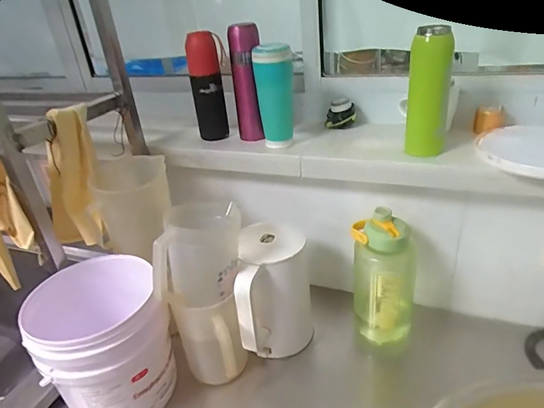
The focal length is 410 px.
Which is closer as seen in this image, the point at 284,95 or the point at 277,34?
the point at 284,95

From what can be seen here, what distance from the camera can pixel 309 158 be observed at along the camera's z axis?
77.8cm

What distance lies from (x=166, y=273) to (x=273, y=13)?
1.083 metres

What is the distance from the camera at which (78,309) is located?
0.715 meters

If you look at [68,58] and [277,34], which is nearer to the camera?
[68,58]

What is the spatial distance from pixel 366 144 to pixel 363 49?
24.0 cm

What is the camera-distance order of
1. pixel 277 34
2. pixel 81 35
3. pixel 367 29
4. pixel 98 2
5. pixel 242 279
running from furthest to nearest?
pixel 277 34 > pixel 81 35 > pixel 367 29 > pixel 98 2 > pixel 242 279

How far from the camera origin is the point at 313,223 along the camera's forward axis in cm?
101.8

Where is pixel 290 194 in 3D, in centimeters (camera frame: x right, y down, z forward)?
(4.5, -2.2, 99.9)

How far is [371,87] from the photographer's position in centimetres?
90.4

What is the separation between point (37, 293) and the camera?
2.270 feet

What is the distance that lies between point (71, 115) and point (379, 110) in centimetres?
63.7

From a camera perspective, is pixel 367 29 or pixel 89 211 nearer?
pixel 89 211

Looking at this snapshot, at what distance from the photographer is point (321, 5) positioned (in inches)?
33.96

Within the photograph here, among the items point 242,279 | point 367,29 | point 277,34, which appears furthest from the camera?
point 277,34

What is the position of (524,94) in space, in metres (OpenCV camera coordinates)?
(0.484, -0.209, 0.778)

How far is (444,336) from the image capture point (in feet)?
2.689

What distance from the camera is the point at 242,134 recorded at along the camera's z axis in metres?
0.924

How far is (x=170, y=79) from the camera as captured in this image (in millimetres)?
1032

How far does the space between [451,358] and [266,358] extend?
371 millimetres

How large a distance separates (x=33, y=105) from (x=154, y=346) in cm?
54.3

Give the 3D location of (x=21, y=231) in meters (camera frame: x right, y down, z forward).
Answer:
(-0.430, 0.048, 0.699)

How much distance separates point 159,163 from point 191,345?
335 millimetres
